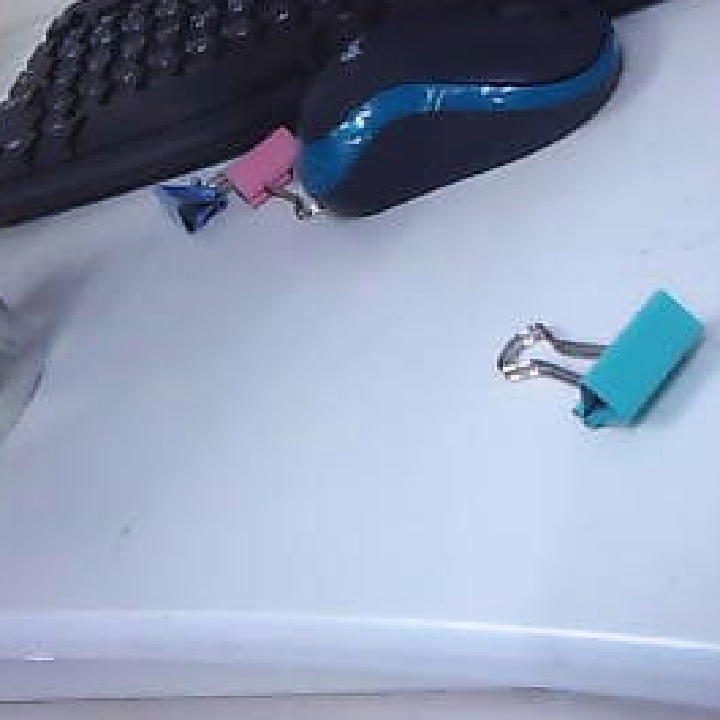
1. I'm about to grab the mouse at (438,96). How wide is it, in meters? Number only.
0.046
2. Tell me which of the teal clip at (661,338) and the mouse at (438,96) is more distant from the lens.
mouse
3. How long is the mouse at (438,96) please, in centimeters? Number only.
9.1
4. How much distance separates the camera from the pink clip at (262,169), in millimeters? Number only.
403
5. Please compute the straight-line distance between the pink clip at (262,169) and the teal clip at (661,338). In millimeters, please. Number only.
209
